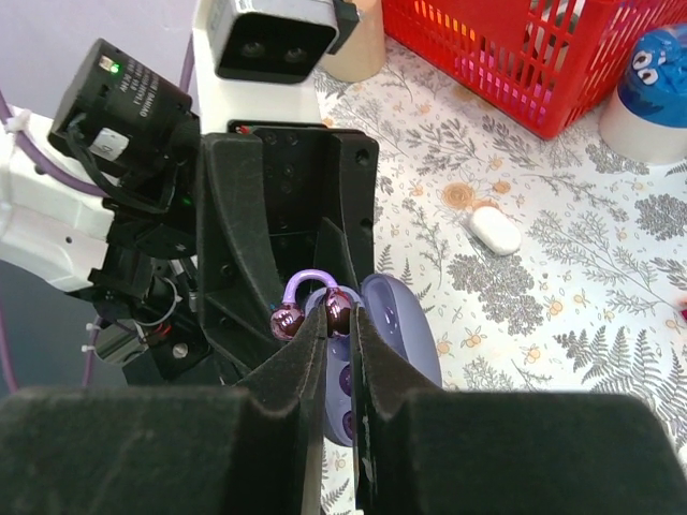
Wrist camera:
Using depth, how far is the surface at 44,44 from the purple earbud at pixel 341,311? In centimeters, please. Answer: 64.4
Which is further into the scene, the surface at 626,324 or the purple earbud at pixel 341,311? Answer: surface at 626,324
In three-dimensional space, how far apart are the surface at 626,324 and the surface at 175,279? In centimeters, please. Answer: 53.1
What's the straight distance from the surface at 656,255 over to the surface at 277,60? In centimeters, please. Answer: 47.9
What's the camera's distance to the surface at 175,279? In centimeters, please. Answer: 55.0
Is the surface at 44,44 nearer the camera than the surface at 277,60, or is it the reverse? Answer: surface at 277,60
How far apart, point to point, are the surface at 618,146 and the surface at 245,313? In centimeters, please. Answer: 53.1
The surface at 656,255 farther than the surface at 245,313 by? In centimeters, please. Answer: 27.6
